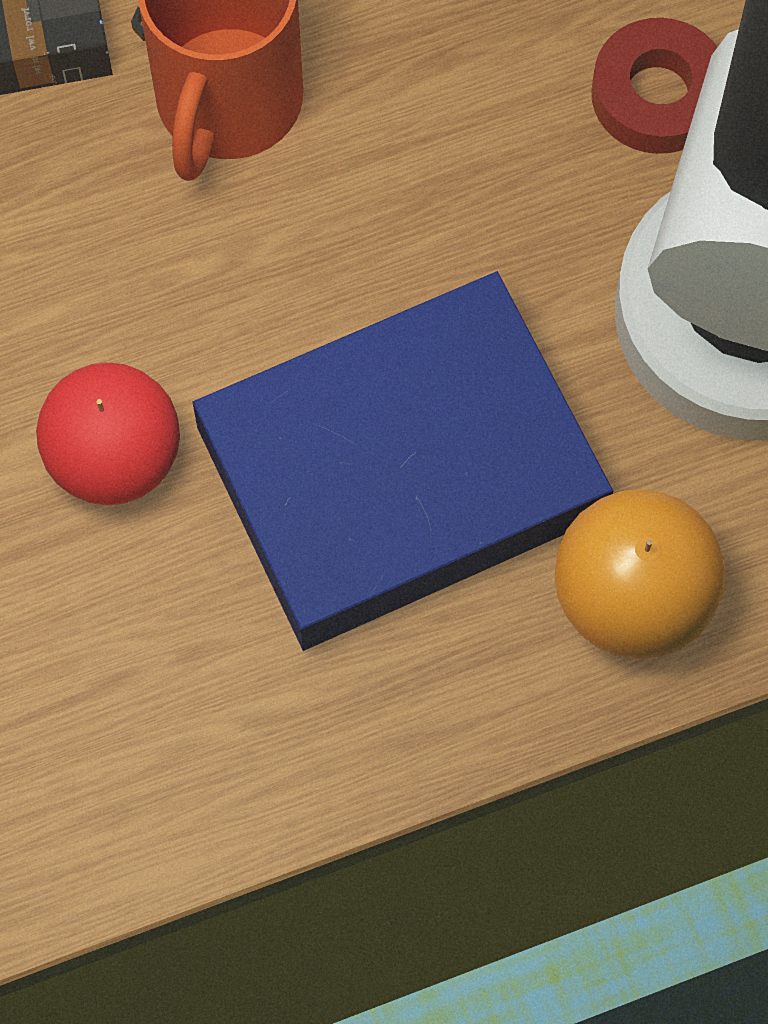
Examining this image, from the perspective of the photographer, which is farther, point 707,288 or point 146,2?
point 146,2

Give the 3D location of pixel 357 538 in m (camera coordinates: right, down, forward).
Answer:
(-0.013, 0.013, 1.198)

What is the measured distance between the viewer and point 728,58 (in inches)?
44.75

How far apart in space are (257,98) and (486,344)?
16.8cm

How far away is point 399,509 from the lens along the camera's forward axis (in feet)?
3.947

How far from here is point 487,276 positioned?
1243 millimetres

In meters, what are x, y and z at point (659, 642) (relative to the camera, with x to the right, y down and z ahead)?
(0.127, 0.060, 1.169)

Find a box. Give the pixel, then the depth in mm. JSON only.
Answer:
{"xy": [400, 459], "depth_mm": 1211}

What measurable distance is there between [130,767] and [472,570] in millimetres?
188

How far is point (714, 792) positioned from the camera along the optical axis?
1881 mm

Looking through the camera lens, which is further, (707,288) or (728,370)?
(728,370)

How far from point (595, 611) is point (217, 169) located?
0.319 metres

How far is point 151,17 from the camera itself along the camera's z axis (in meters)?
1.257

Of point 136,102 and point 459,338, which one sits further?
point 136,102

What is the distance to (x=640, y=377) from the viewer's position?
4.117 ft

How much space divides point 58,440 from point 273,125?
0.693ft

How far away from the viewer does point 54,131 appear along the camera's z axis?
4.302ft

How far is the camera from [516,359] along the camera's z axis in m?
1.228
